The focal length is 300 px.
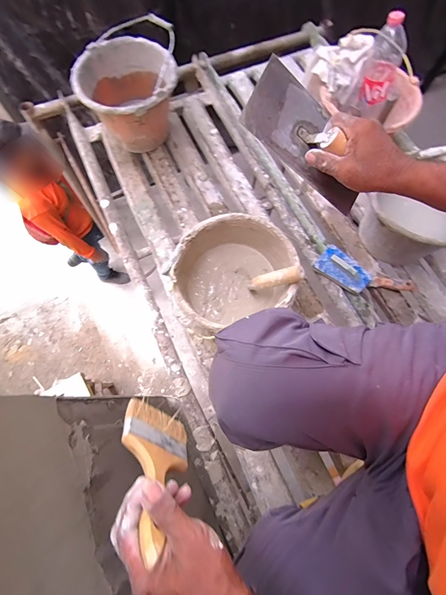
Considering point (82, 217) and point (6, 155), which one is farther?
point (82, 217)

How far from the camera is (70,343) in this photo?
2606 mm

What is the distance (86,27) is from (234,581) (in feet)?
9.208

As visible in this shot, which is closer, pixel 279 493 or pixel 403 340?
pixel 403 340

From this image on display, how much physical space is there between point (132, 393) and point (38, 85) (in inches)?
92.91

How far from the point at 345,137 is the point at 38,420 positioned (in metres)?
0.744

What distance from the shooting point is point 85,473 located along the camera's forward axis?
722 millimetres

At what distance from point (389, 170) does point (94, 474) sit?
907 mm

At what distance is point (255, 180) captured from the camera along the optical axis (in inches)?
38.16

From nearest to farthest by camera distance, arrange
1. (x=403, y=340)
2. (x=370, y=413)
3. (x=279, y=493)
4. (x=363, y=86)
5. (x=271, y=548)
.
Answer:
(x=370, y=413) → (x=403, y=340) → (x=271, y=548) → (x=279, y=493) → (x=363, y=86)

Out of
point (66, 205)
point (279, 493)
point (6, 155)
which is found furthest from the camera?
point (66, 205)

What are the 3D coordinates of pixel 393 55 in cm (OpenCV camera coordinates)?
(46.6, -66.2, 81.1)

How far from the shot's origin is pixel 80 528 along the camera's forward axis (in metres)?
0.610

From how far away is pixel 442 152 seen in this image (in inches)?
29.21

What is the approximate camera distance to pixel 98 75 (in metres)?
0.883

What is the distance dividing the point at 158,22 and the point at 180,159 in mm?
346

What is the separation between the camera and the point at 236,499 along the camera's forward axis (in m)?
0.669

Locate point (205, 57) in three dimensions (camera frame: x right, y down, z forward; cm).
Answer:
(-6.8, -91.1, 112.2)

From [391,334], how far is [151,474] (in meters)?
0.341

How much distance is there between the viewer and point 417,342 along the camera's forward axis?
14.91 inches

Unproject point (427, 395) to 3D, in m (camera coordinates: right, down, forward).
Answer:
(0.241, 0.116, 0.348)

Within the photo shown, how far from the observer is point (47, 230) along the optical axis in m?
1.665

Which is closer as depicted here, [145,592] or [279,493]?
[145,592]
